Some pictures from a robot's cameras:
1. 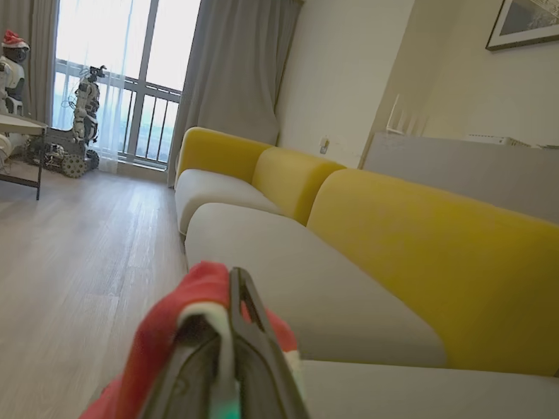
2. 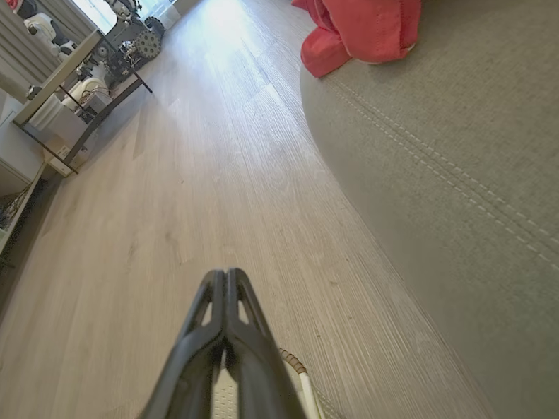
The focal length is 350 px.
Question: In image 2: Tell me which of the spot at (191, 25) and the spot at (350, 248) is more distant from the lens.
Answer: spot at (191, 25)

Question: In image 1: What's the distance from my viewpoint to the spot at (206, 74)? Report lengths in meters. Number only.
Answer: 3.55

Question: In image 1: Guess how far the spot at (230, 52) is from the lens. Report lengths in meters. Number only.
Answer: 3.55

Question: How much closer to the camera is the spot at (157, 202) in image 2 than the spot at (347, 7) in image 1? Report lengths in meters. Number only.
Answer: 1.64

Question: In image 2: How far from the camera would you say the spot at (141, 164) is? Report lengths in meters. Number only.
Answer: 1.53

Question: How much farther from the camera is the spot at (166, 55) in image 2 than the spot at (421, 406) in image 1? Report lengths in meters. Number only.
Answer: 2.06

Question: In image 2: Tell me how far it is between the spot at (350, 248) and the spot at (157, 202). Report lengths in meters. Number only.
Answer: 0.80

